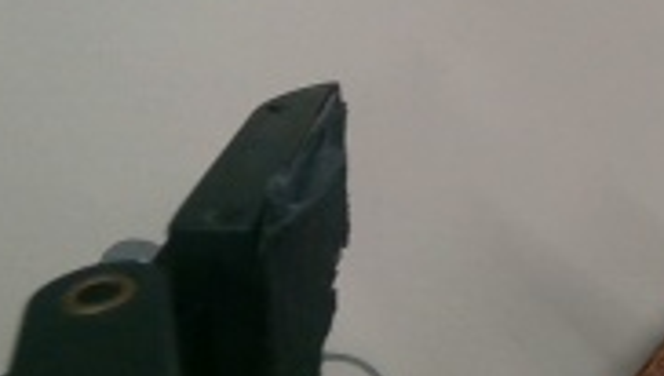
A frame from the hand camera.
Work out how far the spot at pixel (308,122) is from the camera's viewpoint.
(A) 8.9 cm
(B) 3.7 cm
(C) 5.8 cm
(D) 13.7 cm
(A)
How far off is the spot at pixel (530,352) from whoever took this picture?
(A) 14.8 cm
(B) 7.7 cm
(A)
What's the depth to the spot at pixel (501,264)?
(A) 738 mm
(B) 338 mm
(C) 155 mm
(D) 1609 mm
(C)
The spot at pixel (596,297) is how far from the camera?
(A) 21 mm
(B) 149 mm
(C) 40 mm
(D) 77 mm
(B)
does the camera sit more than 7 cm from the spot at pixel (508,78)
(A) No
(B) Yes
(B)
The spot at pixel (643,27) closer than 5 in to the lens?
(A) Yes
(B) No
(B)
